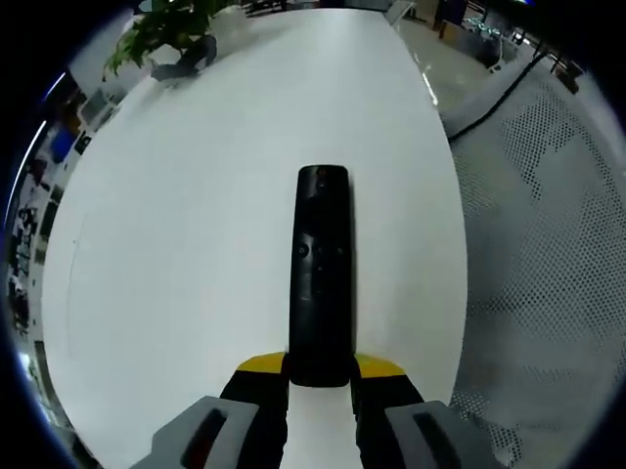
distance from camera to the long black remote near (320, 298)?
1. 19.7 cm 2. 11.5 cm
2
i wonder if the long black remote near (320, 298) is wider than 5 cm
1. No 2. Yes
1
